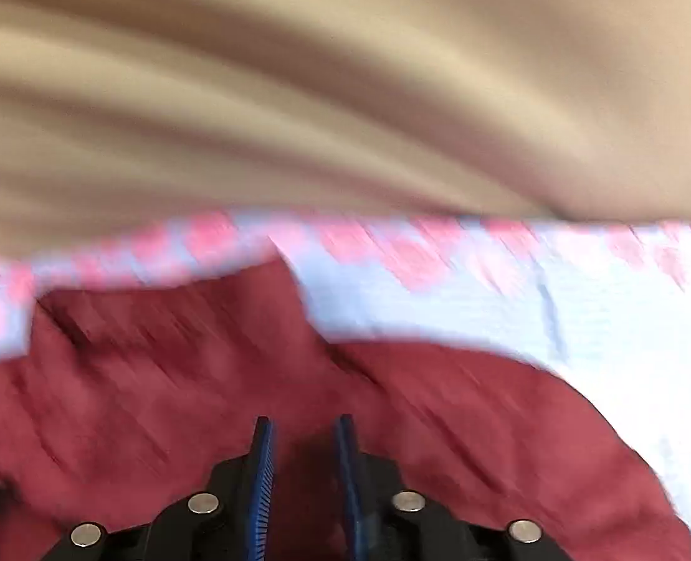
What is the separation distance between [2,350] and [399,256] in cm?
29.9

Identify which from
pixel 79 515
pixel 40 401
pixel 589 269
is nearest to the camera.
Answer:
pixel 79 515

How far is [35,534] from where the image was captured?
0.11 m

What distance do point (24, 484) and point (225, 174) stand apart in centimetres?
20.2

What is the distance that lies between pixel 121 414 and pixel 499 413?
162 millimetres

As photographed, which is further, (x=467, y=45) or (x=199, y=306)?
(x=199, y=306)

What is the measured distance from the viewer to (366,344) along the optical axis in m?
0.16

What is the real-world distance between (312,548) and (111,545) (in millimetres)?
74

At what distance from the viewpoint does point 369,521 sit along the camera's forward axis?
70mm

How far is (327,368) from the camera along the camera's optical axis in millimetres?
154

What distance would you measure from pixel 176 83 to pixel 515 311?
19.3 centimetres

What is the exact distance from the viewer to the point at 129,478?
128mm

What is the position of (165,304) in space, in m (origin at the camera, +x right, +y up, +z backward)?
(-0.089, -0.010, -0.177)

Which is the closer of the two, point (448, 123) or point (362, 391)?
point (362, 391)

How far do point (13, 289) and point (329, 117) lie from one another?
0.928 feet

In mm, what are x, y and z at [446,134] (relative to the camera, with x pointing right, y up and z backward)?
(52, 75, -181)

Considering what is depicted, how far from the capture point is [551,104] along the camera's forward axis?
15.8 centimetres

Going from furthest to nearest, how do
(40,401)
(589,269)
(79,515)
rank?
(589,269) > (40,401) > (79,515)

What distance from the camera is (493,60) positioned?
0.14 m

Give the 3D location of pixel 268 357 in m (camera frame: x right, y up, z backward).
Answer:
(-0.032, -0.032, -0.158)

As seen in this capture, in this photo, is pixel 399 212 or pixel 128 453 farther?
pixel 399 212

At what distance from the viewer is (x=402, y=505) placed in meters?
0.07

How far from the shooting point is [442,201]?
21.8 centimetres
